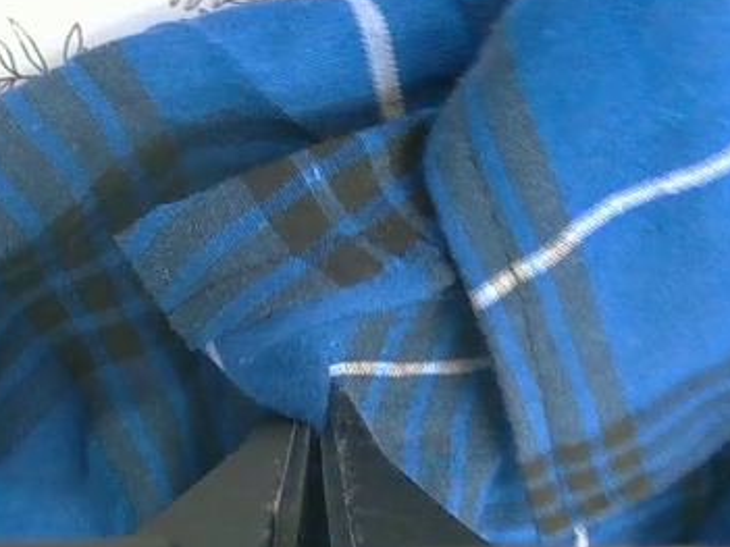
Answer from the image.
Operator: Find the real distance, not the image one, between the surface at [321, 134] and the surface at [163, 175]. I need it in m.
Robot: 0.026 metres
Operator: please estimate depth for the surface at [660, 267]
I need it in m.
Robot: 0.131 metres
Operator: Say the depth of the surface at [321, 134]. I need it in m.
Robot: 0.133 metres
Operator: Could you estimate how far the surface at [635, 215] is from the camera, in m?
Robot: 0.125 metres
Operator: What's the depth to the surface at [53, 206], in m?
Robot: 0.116 metres
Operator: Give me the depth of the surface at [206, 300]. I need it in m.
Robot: 0.121 metres
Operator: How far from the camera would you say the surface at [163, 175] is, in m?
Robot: 0.125 metres
